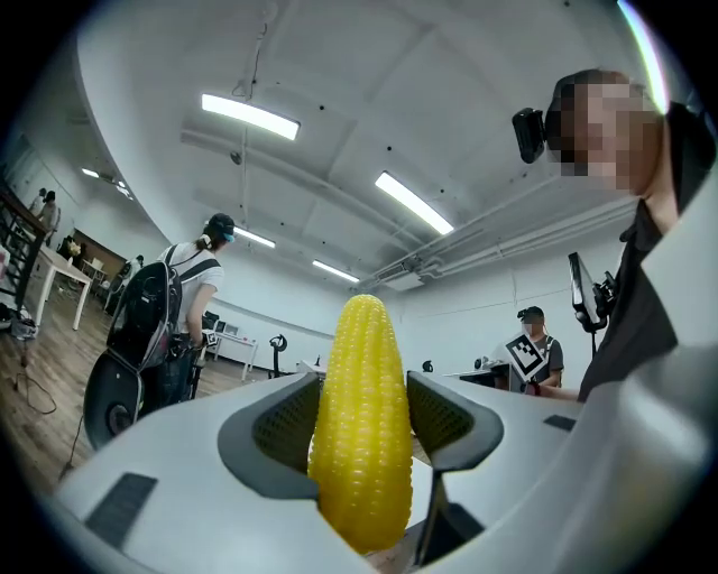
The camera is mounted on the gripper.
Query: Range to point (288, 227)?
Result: 374.4 centimetres
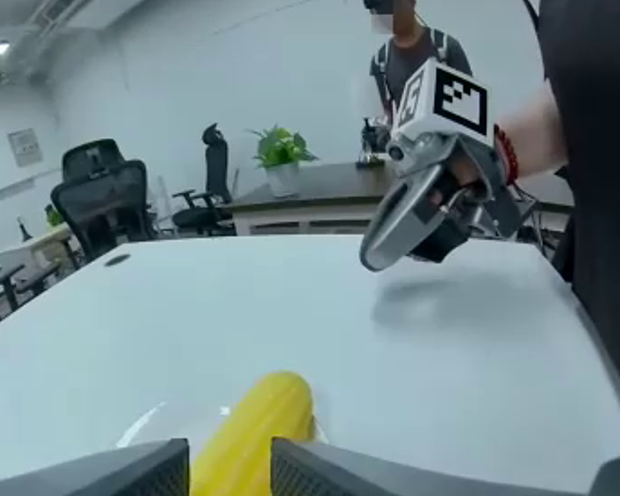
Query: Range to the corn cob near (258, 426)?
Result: 12.0 centimetres
